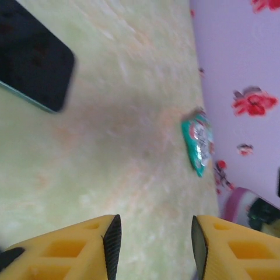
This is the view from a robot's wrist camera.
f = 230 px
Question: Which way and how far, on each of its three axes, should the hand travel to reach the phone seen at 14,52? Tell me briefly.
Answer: Shift 0.114 metres to the left, 0.045 metres up and 0.119 metres forward.

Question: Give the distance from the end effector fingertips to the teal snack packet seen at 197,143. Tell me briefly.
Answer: The gap is 0.432 metres.

